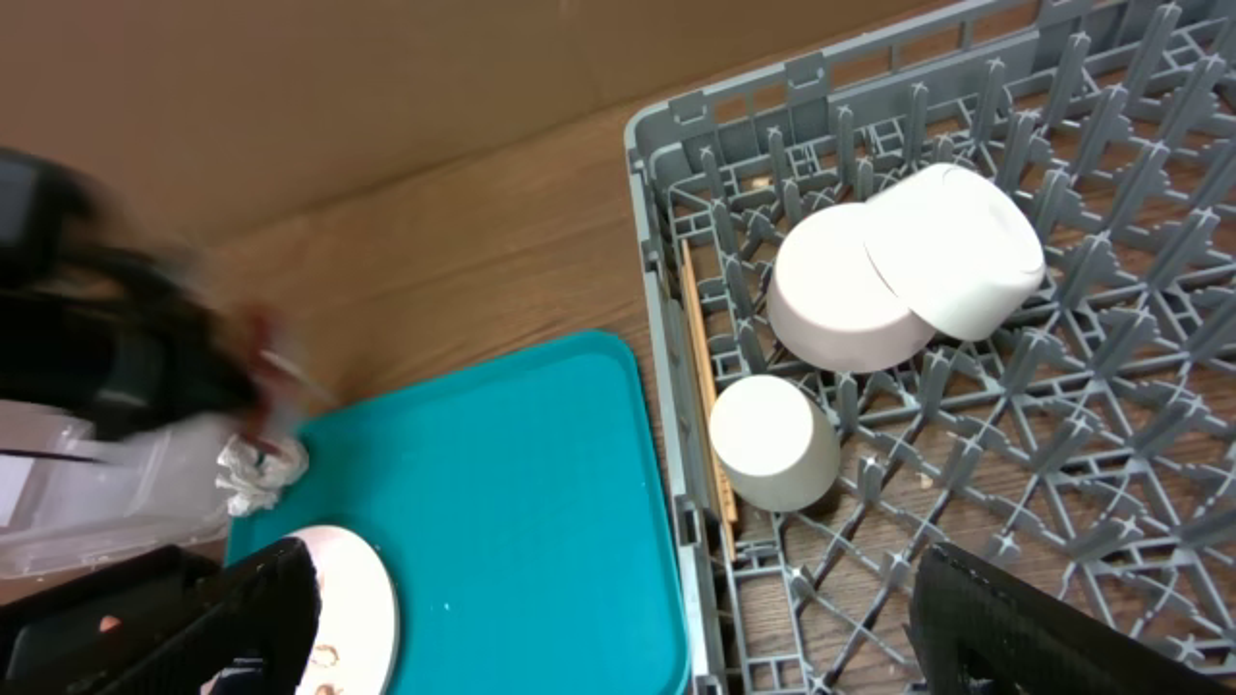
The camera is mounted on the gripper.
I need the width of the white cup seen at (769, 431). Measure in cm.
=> Around 6.2 cm
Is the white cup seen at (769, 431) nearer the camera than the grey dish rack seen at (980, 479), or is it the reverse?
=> The white cup
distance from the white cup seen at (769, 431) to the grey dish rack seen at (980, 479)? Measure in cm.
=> Around 17.3 cm
